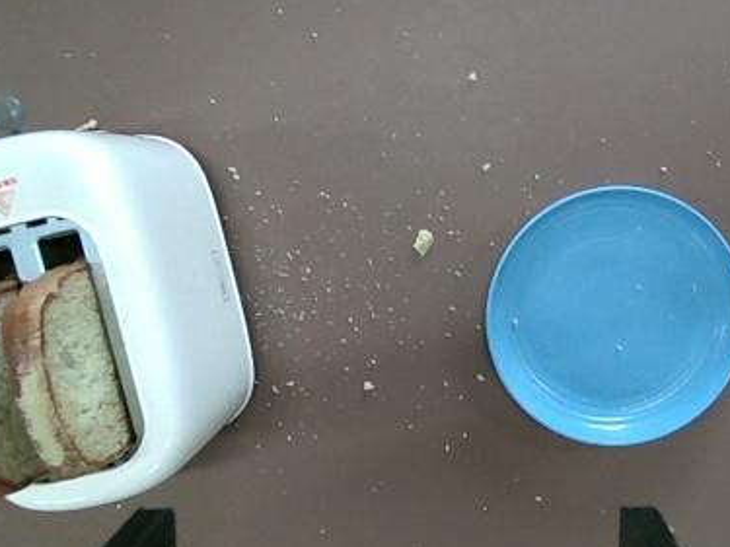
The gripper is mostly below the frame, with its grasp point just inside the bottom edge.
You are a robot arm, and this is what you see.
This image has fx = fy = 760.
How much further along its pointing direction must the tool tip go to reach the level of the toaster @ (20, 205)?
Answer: 26.6 cm
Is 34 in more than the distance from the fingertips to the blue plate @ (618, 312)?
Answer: yes
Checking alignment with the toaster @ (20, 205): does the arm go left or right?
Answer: left
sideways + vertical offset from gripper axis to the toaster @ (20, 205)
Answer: 23.3 cm left, 5.8 cm up
